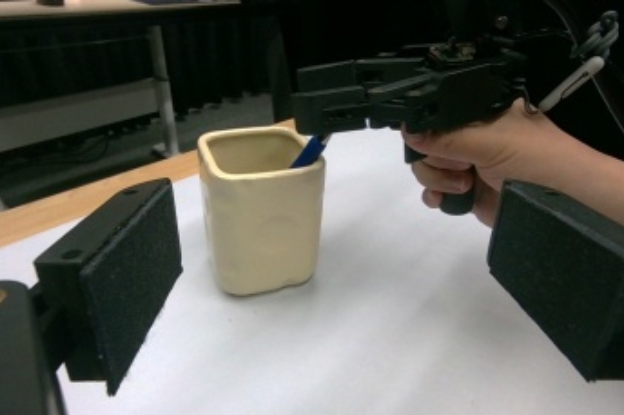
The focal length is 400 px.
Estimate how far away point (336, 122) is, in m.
0.219
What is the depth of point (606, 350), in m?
0.072
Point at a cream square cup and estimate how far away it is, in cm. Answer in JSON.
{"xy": [262, 196], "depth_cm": 25.5}
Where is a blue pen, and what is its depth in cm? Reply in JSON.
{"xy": [307, 158], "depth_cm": 27.1}
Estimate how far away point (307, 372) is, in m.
0.256
